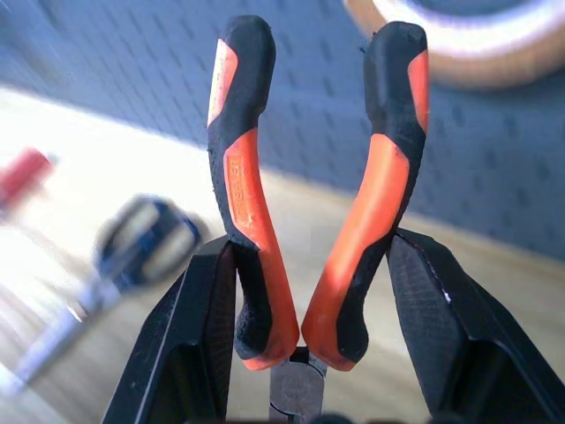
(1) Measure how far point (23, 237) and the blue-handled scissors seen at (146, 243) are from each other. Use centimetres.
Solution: As the crow flies, point (23, 237) to the blue-handled scissors seen at (146, 243) is 13.7 cm.
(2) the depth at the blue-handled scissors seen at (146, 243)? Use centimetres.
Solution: From the viewpoint of this photo, the blue-handled scissors seen at (146, 243) is 28.8 cm away.
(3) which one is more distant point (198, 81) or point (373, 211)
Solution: Looking at point (198, 81) and point (373, 211), the one further back is point (198, 81).
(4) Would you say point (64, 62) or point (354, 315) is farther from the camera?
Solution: Ranking point (64, 62) and point (354, 315) by depth, the farther comes out as point (64, 62).
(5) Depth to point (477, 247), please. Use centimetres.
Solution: The depth of point (477, 247) is 23.8 cm.
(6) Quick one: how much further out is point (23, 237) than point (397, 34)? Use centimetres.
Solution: The camera's distance to point (23, 237) is greater than its distance to point (397, 34) by 23.6 cm.
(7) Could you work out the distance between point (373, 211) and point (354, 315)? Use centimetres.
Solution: Point (373, 211) and point (354, 315) are 2.8 cm apart.
